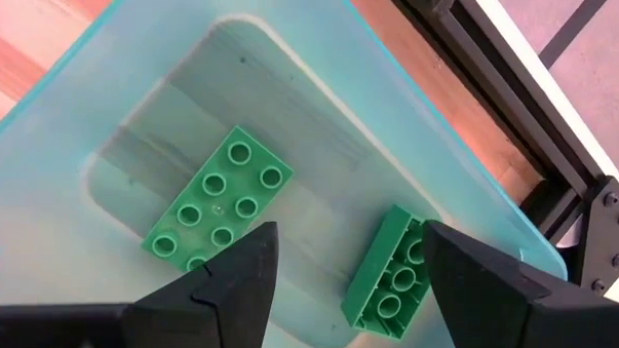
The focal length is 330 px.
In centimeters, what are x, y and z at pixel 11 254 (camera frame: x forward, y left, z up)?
(14.8, 12.9, -3.5)

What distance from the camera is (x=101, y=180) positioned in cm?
15.0

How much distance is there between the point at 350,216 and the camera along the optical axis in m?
0.182

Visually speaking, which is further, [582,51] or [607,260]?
[582,51]

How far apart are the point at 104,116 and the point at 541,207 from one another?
0.766ft

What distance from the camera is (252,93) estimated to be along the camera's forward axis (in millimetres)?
156

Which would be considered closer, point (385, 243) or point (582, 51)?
point (385, 243)

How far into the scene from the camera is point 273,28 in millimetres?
152

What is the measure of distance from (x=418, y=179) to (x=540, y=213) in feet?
0.251

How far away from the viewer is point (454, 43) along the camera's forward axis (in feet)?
0.507

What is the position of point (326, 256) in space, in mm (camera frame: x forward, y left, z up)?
(184, -10, -45)

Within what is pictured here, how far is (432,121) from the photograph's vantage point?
0.180 meters

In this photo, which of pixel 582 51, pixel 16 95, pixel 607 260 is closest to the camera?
pixel 16 95

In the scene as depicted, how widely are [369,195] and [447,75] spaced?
0.076 metres

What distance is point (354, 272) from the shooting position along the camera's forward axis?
190 millimetres

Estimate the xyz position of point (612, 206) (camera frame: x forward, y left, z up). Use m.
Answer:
(0.186, -0.177, -0.019)

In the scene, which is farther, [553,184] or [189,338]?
[553,184]

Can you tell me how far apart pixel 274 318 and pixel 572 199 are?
0.183m

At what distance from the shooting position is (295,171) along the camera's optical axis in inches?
6.68

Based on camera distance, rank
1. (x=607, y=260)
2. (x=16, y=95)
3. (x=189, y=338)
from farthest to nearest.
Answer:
1. (x=607, y=260)
2. (x=16, y=95)
3. (x=189, y=338)

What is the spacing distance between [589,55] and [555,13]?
0.232 meters

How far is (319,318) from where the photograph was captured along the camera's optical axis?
0.191m

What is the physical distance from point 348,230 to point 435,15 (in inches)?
4.45
